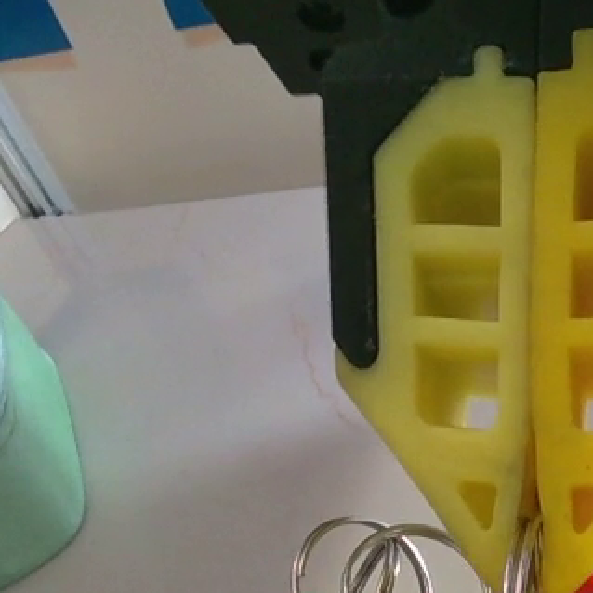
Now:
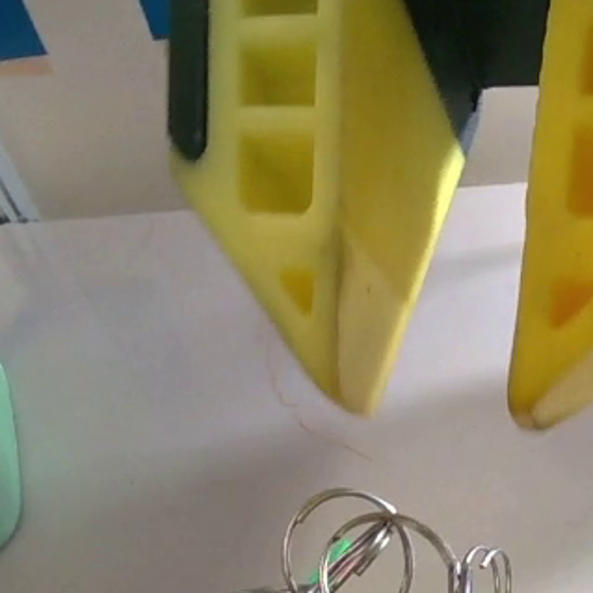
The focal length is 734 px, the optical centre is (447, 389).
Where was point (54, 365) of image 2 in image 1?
[103, 360]
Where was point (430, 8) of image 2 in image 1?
moved
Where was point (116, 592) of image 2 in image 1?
[179, 580]
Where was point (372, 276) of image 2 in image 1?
moved
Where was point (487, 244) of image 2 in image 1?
hidden
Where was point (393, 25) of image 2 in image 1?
moved
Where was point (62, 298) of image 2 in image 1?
[103, 293]
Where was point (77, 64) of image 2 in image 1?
[102, 56]
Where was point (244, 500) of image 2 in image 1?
[291, 491]
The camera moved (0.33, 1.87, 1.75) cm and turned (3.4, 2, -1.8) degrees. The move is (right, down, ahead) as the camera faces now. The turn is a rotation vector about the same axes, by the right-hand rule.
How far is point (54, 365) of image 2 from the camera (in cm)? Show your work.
In image 1: (103, 360)
Lens distortion: small
Without the rotation = (103, 360) rotated by (-3.4, -2, 1.8) degrees = (72, 392)
Parallax in y = 392 − 365 = 27 px
Pixels from centre = 392 − 389 = 3 px
Depth = (focal length × move down − pixels from centre × move ahead) ÷ parallax = (734 × 1.87 − 3 × 1.75) ÷ 27 = (1372.58 − 5.25) ÷ 27 = 1367.33 ÷ 27 = 50.6 cm
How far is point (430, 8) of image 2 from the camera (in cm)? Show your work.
In image 1: it moved, so can't triangulate
Estimated depth ≈ 11.2 cm
